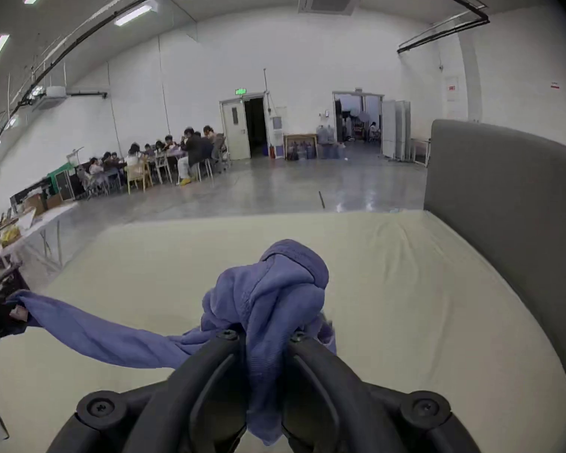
**Check which of point (396, 143) and point (217, 177) is farther from the camera.**
Point (396, 143) sits farther back.

**Seen from the camera, which is farther off, point (407, 202) or point (114, 143)?**
point (114, 143)

**how far away is point (430, 348) from the camera in this shot
Round it.**
It's roughly 1 ft from the lens.

**How far is point (356, 74) from me, looking through this camera? Round it.**
About 18 ft from the camera.

**Find the real distance, not the image one, between point (430, 348) and point (98, 115). Round it.**
Looks like 34 ft.

**Point (356, 74) and point (217, 177): distance? Round it.**
It's about 18 ft.

**If I'm looking through this camera, how far away is point (98, 115)? Round it.**
18 ft from the camera.

